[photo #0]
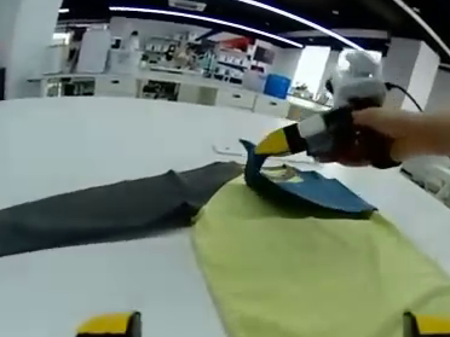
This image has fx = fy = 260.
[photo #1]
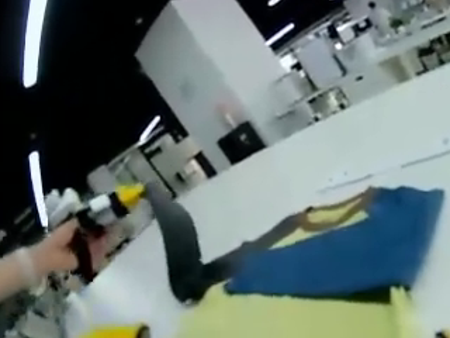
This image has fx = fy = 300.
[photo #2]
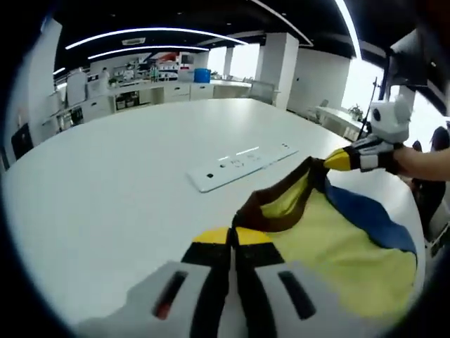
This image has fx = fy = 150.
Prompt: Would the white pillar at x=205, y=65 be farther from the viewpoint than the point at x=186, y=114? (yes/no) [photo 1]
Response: No.

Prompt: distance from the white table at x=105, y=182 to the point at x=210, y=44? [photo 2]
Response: 7.62 meters.

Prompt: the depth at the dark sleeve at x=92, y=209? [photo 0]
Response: 0.28 meters.

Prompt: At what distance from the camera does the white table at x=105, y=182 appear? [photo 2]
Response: 0.18 meters.

